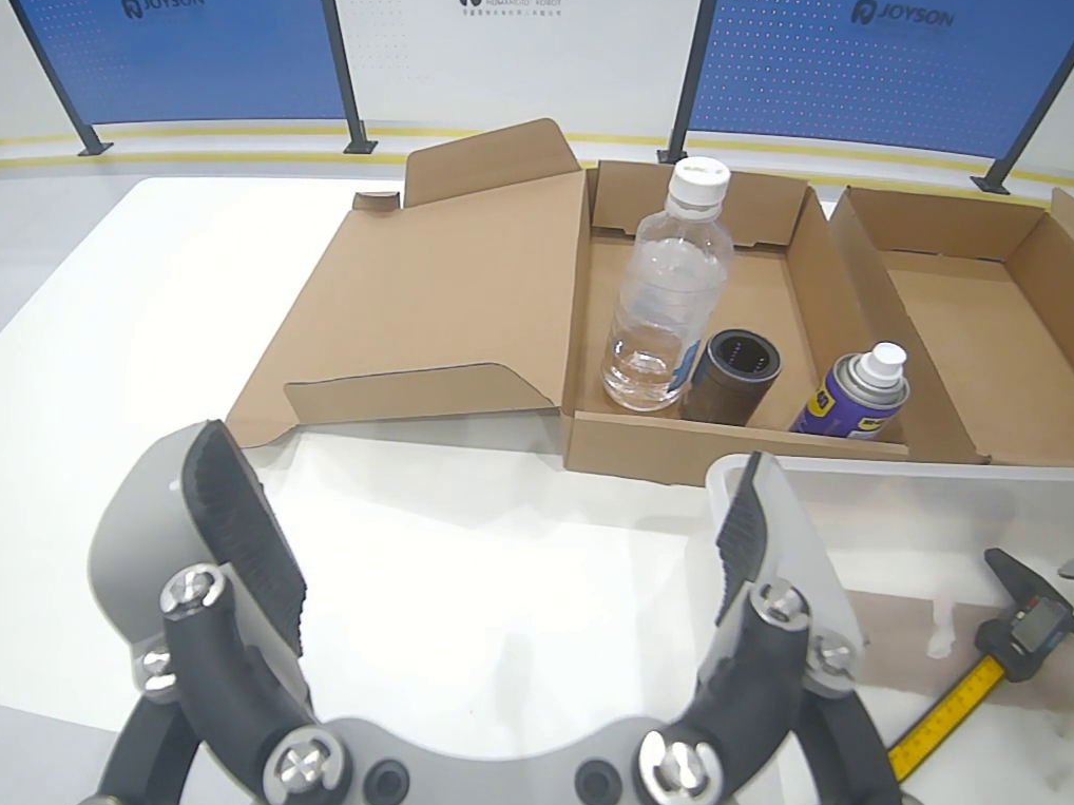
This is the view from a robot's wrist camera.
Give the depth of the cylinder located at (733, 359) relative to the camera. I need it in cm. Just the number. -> 36.0
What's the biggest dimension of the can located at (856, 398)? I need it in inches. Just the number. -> 2.5
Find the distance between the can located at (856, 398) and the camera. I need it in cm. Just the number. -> 28.8
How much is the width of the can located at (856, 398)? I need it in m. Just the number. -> 0.045
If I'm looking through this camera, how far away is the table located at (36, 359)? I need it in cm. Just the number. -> 45.8
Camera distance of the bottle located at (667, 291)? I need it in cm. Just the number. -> 30.5
